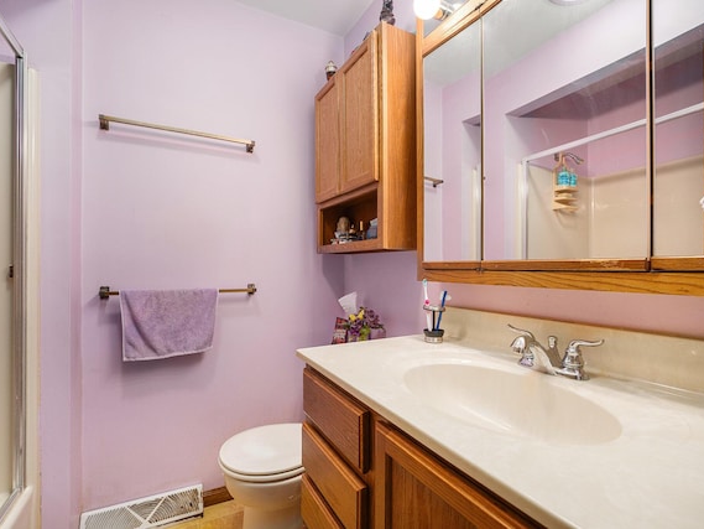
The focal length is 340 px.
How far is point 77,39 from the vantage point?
136 cm

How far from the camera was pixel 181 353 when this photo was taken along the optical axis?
4.98 feet

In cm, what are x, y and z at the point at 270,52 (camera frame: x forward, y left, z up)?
(182, 44, 113)

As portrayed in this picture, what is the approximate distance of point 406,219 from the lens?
132 cm

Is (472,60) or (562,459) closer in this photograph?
(562,459)

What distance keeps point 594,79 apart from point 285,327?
1.58 m

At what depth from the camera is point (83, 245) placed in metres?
1.41

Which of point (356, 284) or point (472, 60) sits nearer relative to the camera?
point (472, 60)

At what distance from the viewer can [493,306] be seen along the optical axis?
45.4 inches

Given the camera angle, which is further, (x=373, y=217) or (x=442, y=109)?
(x=373, y=217)

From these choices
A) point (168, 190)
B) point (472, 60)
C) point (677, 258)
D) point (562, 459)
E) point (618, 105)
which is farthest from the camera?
point (168, 190)

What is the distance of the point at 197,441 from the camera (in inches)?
63.7

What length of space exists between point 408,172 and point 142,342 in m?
1.32

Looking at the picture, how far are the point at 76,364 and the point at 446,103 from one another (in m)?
1.72

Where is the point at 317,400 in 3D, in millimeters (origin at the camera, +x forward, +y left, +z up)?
(979, 101, -389)

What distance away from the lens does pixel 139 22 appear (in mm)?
1525

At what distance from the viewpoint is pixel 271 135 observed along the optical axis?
5.94ft

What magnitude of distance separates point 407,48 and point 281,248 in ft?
3.54

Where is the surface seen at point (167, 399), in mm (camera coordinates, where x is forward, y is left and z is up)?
(1562, 854, -623)

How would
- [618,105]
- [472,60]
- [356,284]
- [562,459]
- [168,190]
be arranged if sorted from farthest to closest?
1. [356,284]
2. [168,190]
3. [472,60]
4. [618,105]
5. [562,459]

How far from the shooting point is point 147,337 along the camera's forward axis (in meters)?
1.46

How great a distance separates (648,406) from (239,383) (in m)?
1.58

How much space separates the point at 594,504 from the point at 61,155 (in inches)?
69.7
